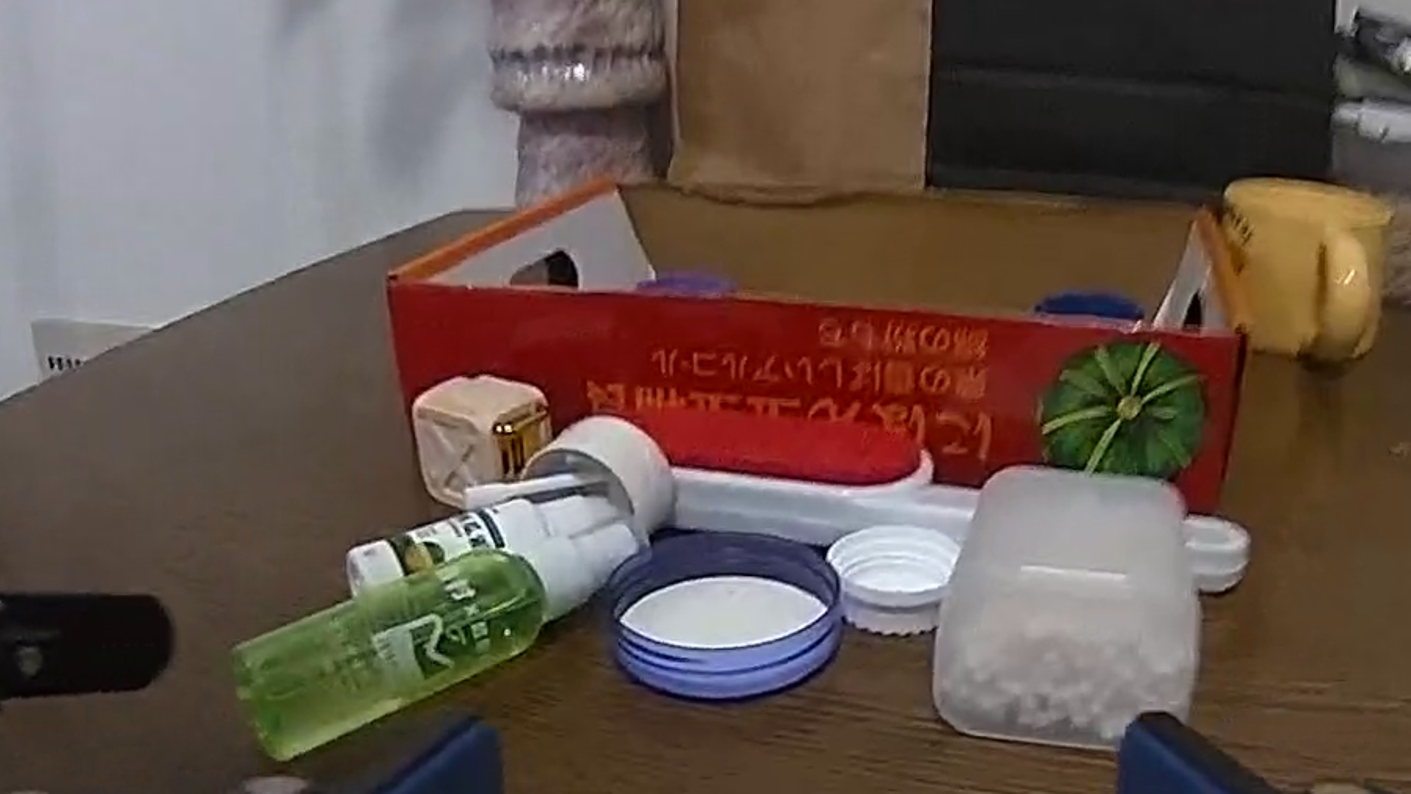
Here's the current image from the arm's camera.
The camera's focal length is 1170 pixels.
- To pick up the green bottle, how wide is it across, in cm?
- Something like 3.1 cm.
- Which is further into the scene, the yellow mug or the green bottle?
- It would be the yellow mug.
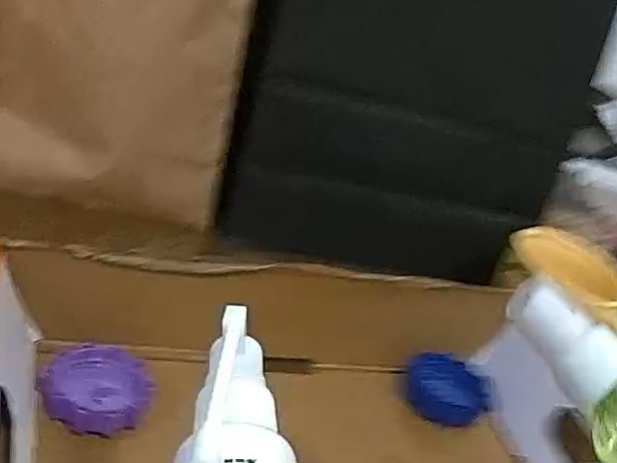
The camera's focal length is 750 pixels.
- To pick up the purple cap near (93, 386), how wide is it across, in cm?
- Something like 5.6 cm.
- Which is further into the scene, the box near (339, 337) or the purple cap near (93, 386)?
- It would be the box.
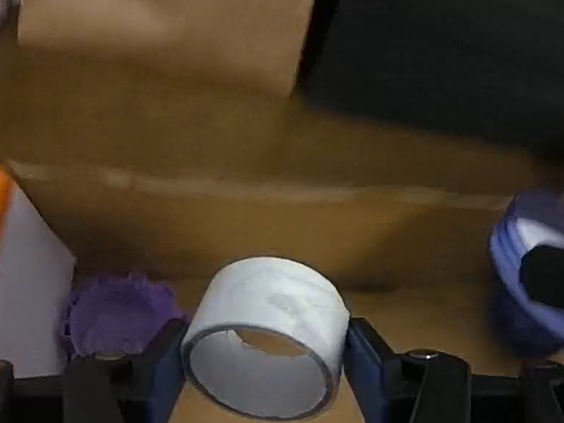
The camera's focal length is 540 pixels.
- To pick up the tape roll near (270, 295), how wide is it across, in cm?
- Something like 3.9 cm.
